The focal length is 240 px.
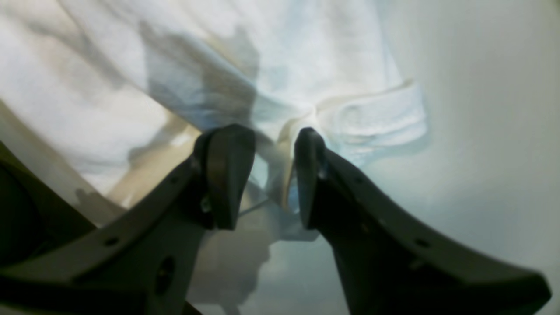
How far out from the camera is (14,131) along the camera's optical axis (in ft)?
0.422

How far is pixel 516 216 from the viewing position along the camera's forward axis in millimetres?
145

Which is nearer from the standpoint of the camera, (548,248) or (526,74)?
(526,74)

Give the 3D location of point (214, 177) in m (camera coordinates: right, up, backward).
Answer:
(-0.022, -0.006, -0.079)

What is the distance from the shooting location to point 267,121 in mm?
116

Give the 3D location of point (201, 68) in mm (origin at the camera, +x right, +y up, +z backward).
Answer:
(-36, 40, -108)

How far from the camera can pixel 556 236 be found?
0.498 ft

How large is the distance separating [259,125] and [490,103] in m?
0.114

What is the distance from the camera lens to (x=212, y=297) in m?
0.179

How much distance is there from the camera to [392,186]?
13.8 centimetres

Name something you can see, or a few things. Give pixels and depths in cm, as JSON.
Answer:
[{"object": "t-shirt", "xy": [350, 113], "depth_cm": 10.9}]

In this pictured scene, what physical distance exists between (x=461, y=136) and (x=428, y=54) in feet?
0.158

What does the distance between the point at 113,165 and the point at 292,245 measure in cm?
11.3

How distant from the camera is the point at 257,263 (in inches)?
6.46

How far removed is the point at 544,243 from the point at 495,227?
41 millimetres

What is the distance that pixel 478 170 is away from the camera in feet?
0.436
